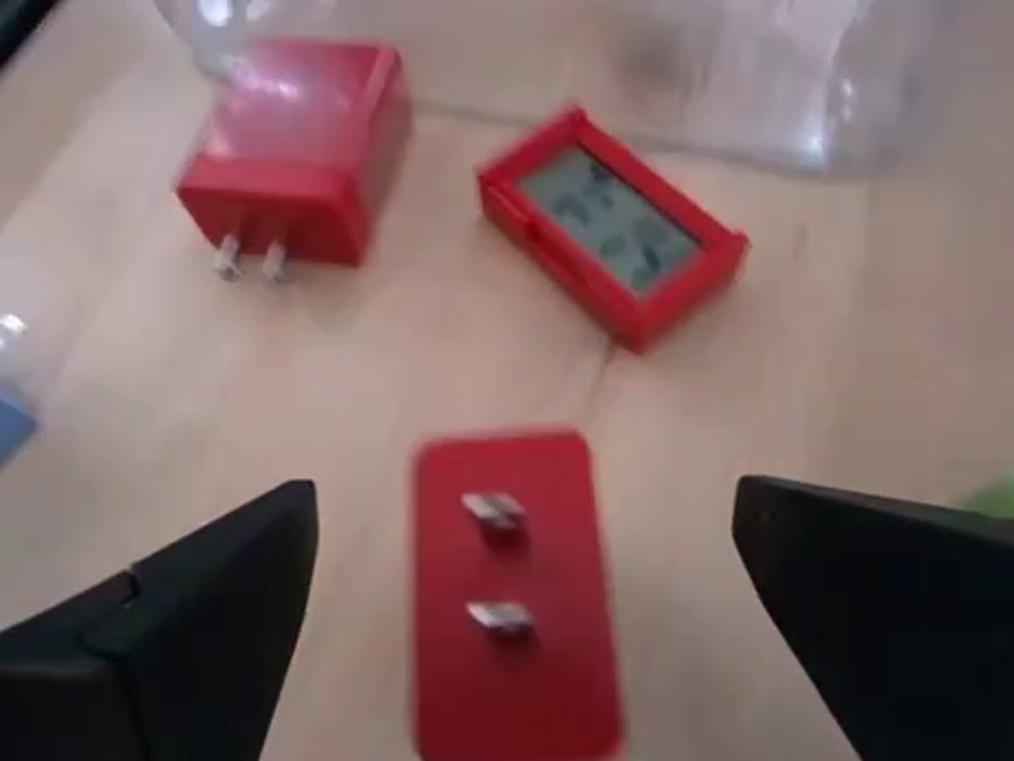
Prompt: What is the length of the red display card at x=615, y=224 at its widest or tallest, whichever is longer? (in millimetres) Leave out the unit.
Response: 62

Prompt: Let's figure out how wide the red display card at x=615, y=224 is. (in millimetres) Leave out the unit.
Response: 37

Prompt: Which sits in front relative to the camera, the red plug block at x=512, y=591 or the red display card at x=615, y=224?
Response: red plug block

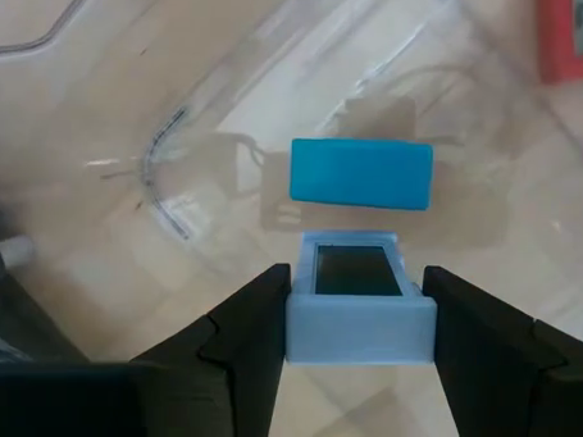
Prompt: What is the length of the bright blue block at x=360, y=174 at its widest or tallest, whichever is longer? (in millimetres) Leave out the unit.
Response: 35

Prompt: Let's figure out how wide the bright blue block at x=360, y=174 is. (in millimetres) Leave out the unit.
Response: 16

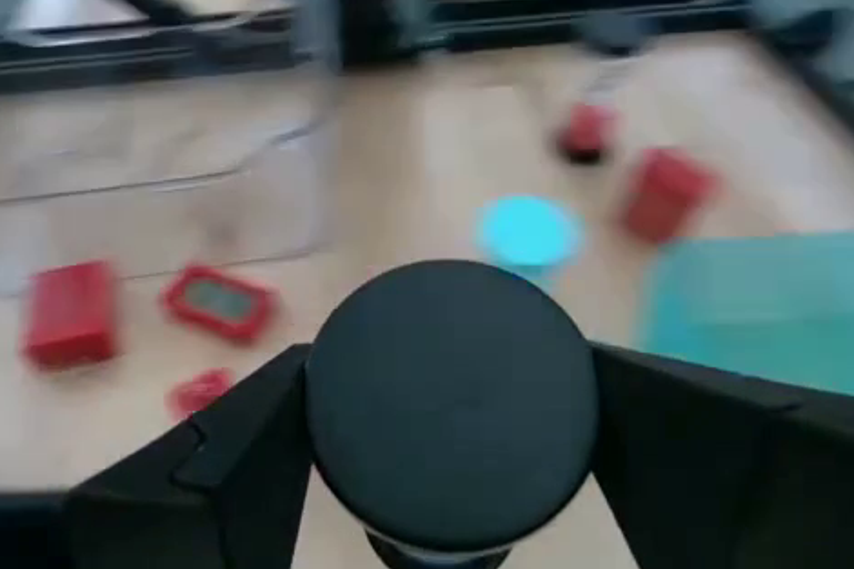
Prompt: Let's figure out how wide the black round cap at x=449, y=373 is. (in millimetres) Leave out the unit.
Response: 44

